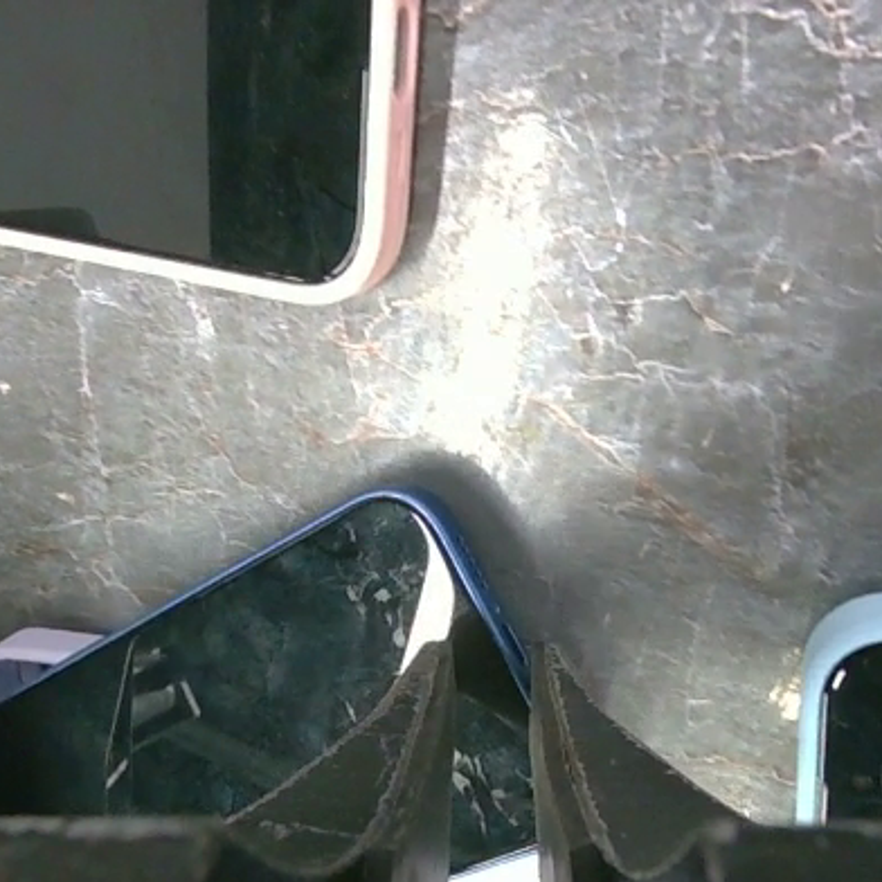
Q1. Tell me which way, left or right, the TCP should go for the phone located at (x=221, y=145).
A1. left

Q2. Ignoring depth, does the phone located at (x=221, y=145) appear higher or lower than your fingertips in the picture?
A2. higher

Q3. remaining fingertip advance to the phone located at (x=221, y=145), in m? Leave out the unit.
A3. 0.055

